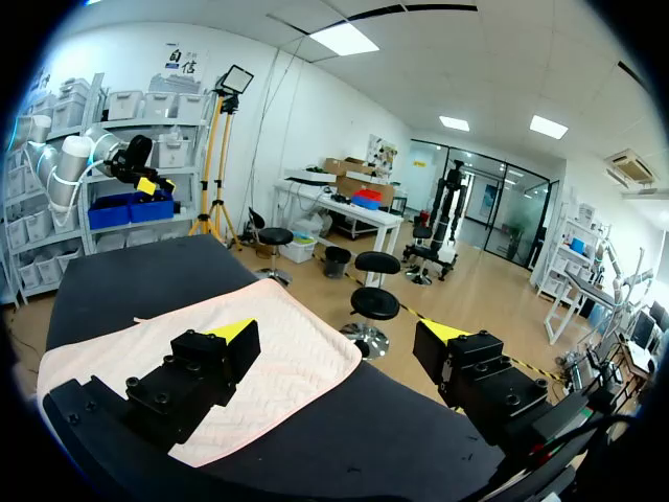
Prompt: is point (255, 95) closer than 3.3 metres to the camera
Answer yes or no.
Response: yes

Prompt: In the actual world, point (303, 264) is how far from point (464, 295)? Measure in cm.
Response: Straight-line distance, point (303, 264) to point (464, 295): 186.9 centimetres.

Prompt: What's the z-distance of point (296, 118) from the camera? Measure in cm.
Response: Along the camera's viewing axis, point (296, 118) is 231.5 centimetres out.

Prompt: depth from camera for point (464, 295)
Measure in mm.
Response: Relative to the camera, point (464, 295) sits at a depth of 2211 millimetres.

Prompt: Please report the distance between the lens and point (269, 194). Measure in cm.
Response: Seen from the camera, point (269, 194) lies at a depth of 249.0 centimetres.

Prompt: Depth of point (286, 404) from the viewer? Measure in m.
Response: From the viewpoint of this photo, point (286, 404) is 0.280 metres away.

